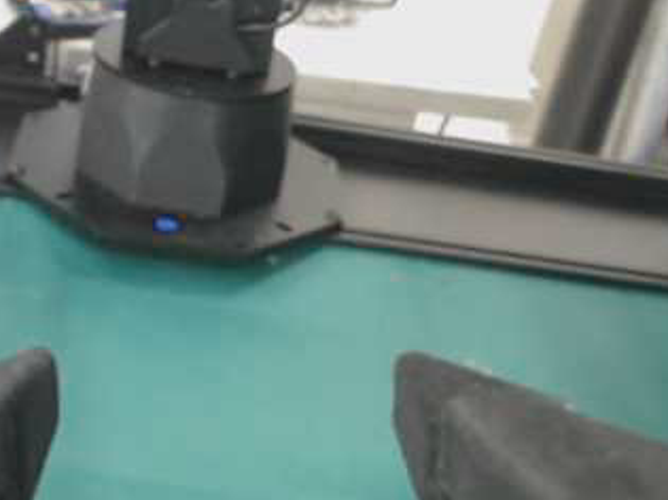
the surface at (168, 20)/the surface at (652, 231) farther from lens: surface at (652, 231)
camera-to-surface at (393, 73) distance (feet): 4
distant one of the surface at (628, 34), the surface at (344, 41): surface at (628, 34)
